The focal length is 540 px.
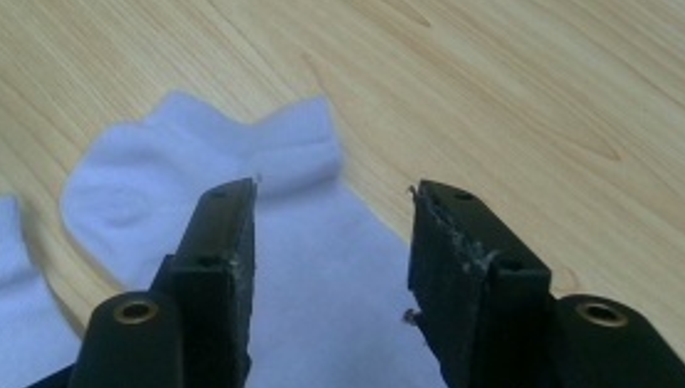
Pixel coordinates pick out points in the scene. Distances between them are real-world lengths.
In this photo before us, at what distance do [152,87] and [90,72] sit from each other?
2.6 centimetres

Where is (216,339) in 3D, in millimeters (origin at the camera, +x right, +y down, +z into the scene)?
(-18, 21, 75)

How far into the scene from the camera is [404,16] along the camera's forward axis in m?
0.254

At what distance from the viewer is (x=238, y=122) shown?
20.8 centimetres

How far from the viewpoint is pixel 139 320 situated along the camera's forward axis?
6.7cm

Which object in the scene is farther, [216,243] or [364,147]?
[364,147]

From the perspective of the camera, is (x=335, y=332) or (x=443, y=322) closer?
(x=443, y=322)

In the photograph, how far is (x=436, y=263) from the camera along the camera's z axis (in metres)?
0.093

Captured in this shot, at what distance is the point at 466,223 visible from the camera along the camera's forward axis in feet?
0.285

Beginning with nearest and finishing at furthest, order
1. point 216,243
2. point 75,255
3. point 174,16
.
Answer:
point 216,243 < point 75,255 < point 174,16

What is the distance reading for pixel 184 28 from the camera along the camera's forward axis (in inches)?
8.96

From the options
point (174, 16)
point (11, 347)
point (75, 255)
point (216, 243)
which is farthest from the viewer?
point (174, 16)

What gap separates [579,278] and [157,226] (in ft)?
0.498

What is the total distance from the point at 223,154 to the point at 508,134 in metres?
0.117

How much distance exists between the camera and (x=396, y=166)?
212mm

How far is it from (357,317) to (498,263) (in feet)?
0.365

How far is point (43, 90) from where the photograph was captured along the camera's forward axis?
7.86 inches

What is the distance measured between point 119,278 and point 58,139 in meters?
0.062

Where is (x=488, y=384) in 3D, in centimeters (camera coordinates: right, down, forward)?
(2.0, 2.7, 7.9)

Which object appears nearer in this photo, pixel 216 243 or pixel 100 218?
pixel 216 243

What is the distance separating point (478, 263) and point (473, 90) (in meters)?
0.174

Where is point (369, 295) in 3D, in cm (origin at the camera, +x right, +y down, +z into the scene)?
(0.9, 3.5, 18.5)

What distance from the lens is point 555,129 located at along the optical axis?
236 mm
